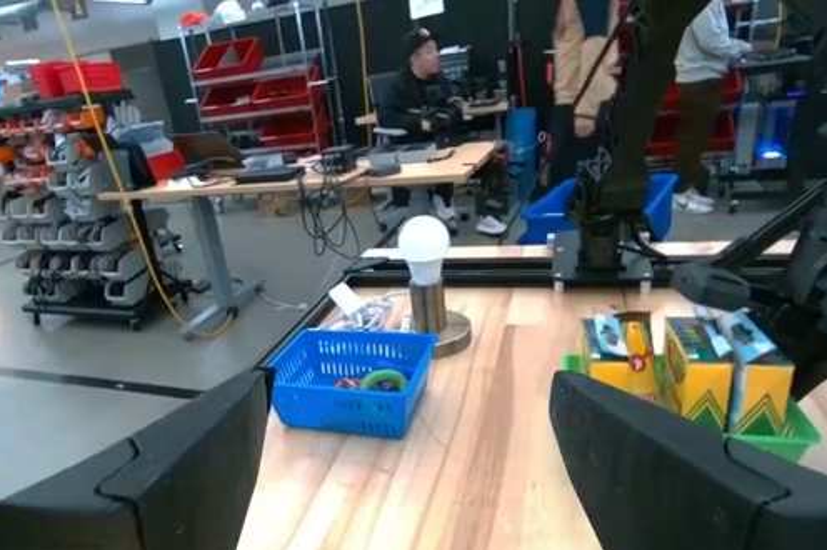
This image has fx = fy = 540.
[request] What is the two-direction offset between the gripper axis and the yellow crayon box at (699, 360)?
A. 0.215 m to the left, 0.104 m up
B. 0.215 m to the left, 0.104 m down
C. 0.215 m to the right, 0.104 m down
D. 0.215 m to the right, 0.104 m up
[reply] C.
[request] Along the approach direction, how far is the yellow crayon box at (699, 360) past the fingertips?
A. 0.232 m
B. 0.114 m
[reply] A.
